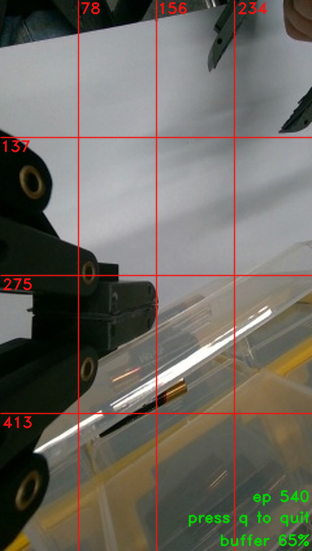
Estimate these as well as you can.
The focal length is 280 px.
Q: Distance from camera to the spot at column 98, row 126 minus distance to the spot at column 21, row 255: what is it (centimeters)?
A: 21.6 centimeters
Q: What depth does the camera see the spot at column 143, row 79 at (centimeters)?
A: 28.4 centimeters
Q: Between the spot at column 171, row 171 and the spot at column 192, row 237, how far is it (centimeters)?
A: 7.2 centimeters
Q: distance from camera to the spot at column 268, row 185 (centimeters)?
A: 33.3 centimeters
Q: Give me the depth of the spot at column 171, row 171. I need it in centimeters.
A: 29.4 centimeters
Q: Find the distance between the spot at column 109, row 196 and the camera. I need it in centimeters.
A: 27.3 centimeters
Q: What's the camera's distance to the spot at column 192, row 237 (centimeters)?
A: 30.0 centimeters
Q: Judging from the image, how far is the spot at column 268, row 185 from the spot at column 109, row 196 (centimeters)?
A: 19.0 centimeters
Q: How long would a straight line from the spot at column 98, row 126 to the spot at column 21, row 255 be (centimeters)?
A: 25.9 centimeters
